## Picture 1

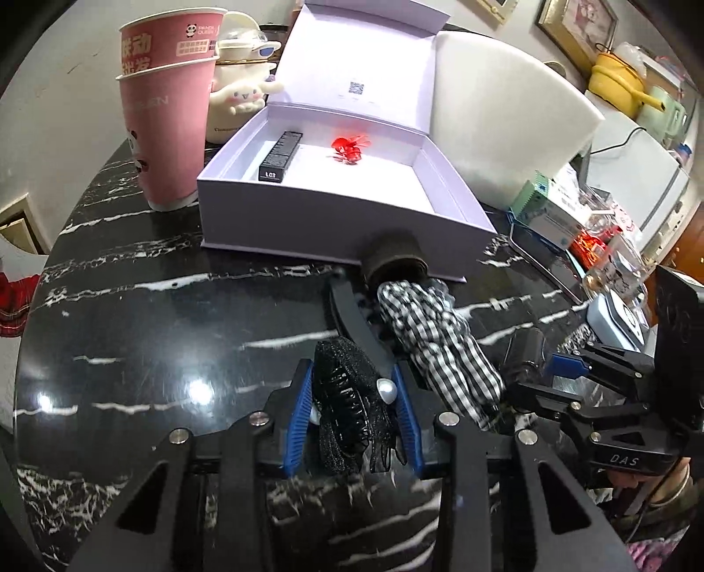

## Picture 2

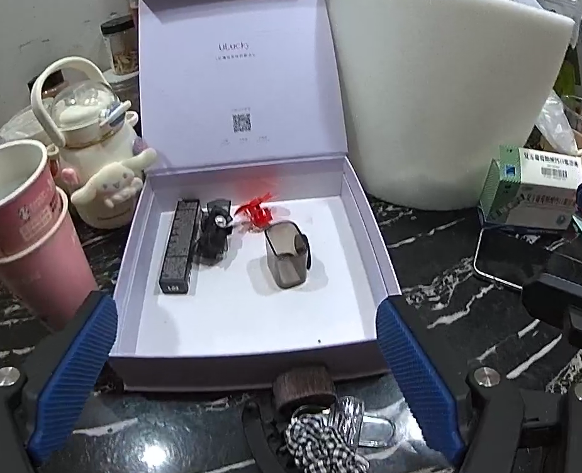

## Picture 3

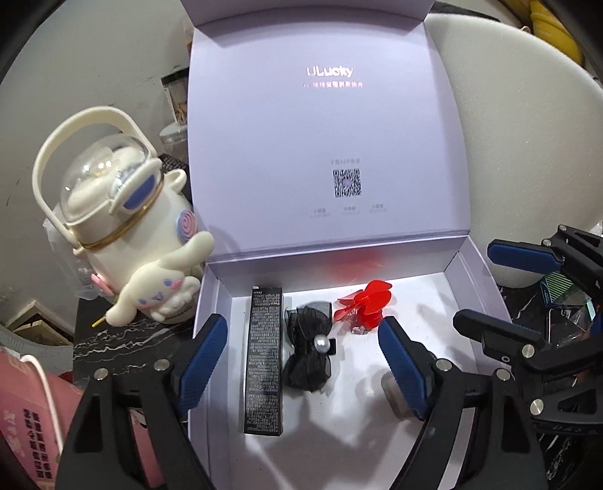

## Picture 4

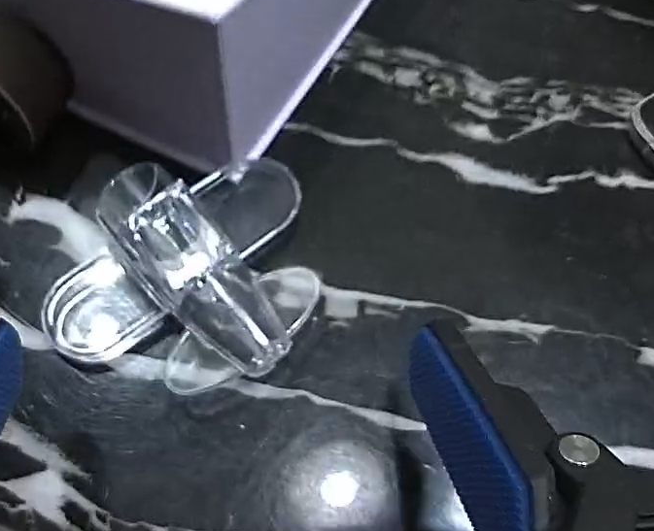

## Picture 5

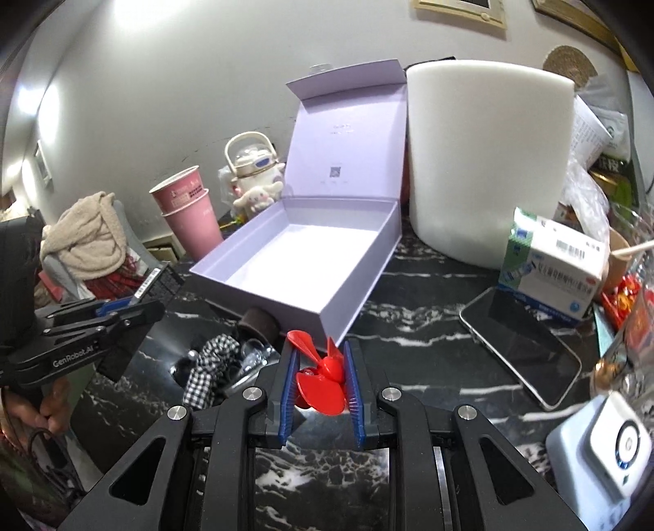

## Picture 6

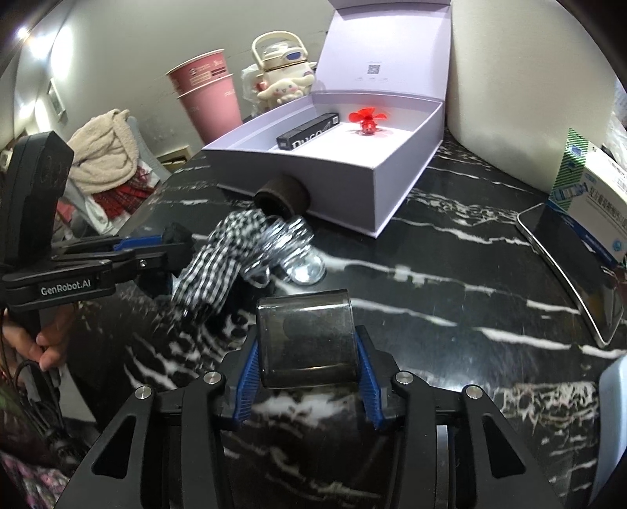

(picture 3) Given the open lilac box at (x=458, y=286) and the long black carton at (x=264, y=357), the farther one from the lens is the open lilac box.
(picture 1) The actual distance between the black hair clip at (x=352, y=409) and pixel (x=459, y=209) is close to 0.22m.
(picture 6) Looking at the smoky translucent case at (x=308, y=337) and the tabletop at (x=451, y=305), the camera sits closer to the smoky translucent case.
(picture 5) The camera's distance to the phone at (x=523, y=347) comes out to 0.18m.
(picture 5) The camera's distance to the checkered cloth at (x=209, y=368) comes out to 0.20m.
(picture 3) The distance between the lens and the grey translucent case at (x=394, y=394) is 0.14m.
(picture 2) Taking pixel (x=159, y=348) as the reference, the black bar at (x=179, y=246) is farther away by 0.06m.
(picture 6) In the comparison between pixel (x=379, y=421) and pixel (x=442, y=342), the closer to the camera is pixel (x=379, y=421).
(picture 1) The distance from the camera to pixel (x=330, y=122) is 0.30m.
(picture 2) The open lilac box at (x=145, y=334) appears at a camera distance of 0.32m.
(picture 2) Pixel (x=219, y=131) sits 0.40m from the camera.
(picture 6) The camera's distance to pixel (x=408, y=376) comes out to 0.08m.
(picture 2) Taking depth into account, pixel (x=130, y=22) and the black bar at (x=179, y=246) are 0.34m apart.
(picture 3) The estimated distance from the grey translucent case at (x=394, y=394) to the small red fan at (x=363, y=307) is 0.07m.
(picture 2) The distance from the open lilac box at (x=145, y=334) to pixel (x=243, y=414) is 0.11m.
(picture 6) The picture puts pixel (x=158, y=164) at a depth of 0.81m.
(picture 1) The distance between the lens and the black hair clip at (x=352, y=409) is 0.10m.
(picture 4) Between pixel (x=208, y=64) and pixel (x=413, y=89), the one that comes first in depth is pixel (x=208, y=64).
